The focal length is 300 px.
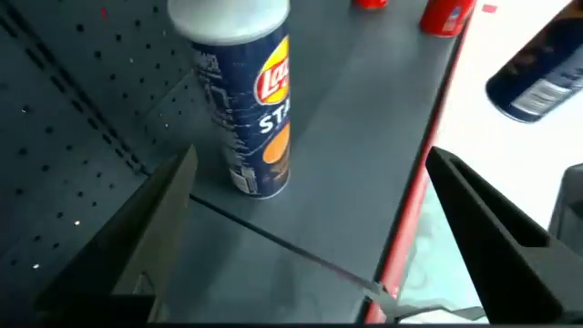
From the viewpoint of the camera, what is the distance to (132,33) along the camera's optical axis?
288mm

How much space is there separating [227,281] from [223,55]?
8.25 inches

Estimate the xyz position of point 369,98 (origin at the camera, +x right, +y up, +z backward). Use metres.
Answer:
(0.108, 0.100, -0.417)

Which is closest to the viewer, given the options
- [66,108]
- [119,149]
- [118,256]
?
[118,256]

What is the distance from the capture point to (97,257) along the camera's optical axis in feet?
0.244

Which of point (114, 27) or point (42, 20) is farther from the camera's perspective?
point (114, 27)

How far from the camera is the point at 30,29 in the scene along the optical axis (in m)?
0.216

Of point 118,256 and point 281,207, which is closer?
point 118,256

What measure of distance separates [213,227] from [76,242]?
144 mm

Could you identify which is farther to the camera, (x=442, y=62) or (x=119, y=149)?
(x=442, y=62)

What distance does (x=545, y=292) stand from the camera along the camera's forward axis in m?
0.071

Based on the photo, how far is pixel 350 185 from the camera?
1.128 feet

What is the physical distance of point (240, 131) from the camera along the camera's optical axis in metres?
0.240

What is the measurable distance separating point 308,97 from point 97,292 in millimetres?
383

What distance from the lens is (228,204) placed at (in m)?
0.334

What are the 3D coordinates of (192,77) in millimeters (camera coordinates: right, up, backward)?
(-127, 120, -388)

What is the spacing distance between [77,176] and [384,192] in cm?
31.6

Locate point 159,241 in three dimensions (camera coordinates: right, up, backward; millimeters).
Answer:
(-39, -21, -91)

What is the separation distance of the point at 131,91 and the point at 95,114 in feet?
0.146

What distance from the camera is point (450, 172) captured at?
11.2 cm

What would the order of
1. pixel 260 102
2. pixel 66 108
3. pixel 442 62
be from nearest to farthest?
pixel 260 102
pixel 66 108
pixel 442 62

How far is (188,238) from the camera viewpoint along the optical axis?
31.5 centimetres

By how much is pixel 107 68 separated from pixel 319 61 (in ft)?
0.960
